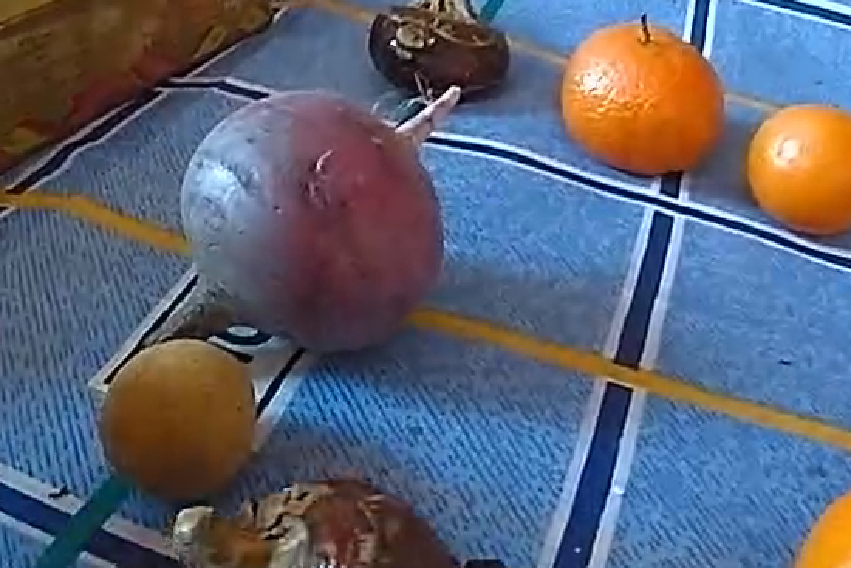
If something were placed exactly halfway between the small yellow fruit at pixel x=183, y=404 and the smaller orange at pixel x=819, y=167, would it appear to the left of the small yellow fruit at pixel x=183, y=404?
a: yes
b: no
b: no
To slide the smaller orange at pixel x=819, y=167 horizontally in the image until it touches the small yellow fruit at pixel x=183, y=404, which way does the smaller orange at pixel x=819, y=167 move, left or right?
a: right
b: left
b: left
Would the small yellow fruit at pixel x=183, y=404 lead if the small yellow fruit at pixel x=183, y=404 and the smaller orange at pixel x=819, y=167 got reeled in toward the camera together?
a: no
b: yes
b: yes
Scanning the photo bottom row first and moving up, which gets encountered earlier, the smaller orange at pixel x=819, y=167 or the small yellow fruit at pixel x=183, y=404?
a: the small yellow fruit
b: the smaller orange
a: the small yellow fruit
